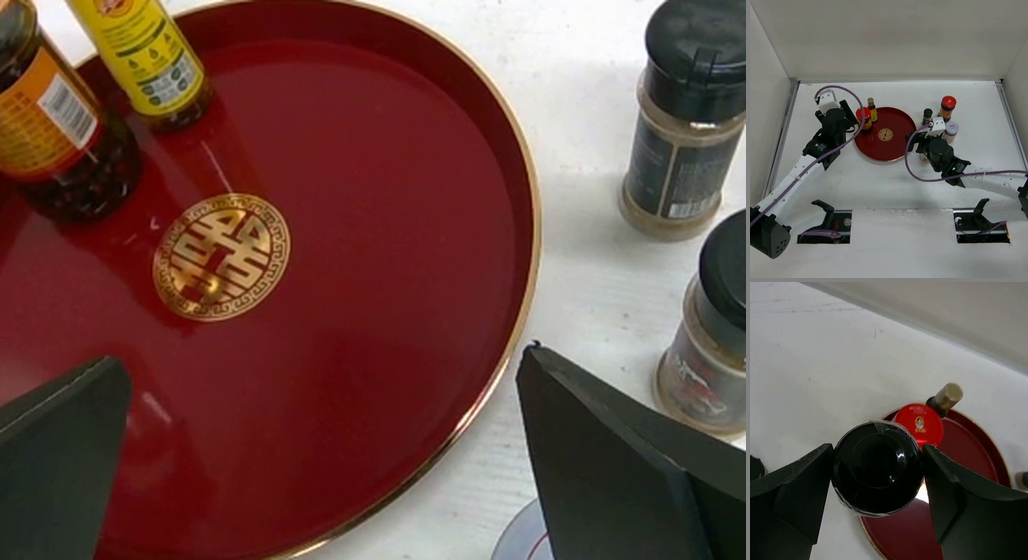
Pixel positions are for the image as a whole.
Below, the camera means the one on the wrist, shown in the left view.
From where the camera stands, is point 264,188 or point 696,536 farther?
point 264,188

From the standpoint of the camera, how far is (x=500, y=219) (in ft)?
1.082

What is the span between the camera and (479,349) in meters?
0.303

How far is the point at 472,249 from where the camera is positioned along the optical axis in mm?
326

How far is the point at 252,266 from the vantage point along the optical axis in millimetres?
346

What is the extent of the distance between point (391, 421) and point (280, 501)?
2.15 inches

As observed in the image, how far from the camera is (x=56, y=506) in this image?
0.110 meters

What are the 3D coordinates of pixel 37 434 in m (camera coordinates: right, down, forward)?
(-0.049, 0.022, 0.104)

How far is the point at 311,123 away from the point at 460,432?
18.7 cm

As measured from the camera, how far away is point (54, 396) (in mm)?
114

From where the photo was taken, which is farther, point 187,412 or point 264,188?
point 264,188

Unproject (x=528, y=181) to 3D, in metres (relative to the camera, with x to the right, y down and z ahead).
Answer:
(0.065, -0.042, 0.310)

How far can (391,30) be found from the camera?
377 millimetres

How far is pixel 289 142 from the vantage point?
1.237 feet

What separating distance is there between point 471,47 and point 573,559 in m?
0.319

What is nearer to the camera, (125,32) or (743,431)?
(743,431)

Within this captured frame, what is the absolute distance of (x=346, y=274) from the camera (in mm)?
334

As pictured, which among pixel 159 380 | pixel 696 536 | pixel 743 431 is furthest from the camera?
pixel 159 380

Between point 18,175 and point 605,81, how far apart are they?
0.942 feet

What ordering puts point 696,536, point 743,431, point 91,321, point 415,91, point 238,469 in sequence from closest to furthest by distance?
point 696,536 → point 743,431 → point 238,469 → point 91,321 → point 415,91

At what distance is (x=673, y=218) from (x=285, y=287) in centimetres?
17.0

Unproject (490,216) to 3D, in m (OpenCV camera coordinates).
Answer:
(0.053, -0.029, 0.333)

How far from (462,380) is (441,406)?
14 mm
